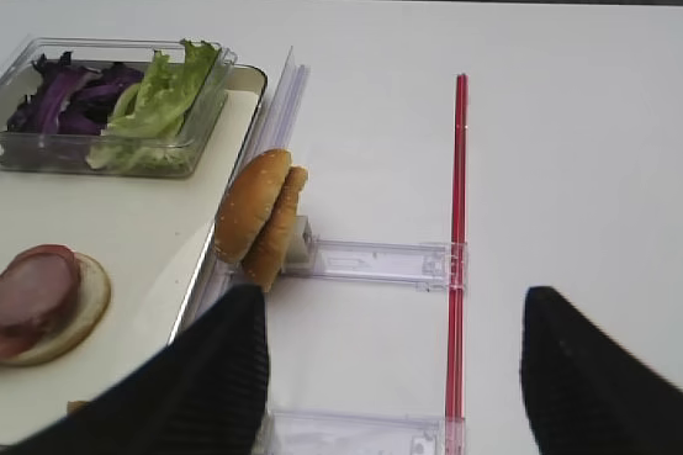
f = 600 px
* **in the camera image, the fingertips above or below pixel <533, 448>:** Above.
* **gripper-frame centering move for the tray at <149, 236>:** Left: 19 cm, down: 15 cm.
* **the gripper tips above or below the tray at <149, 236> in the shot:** Below.
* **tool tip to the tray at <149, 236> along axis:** 32 cm.
